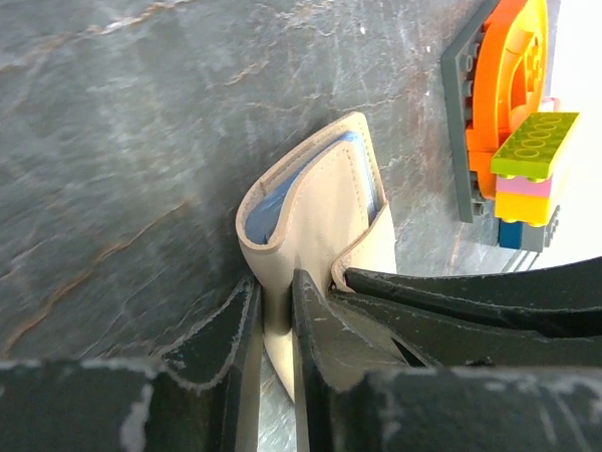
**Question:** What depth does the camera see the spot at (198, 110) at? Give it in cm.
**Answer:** ~12.4 centimetres

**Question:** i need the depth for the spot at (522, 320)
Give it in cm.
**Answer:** ~9.6 centimetres

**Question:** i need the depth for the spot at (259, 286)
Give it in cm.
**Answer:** ~12.9 centimetres

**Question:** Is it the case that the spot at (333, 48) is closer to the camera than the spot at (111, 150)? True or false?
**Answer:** False

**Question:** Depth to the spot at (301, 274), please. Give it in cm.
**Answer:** ~13.6 centimetres

